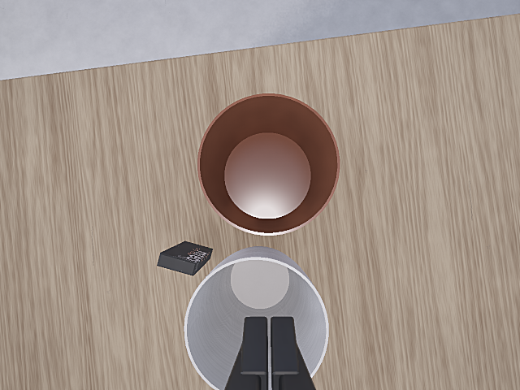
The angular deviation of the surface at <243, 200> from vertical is 90°.
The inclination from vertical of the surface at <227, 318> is 8°.
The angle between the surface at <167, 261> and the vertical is 89°.
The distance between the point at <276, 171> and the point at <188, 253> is 9.1 centimetres.
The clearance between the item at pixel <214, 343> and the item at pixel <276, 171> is 0.8 centimetres.
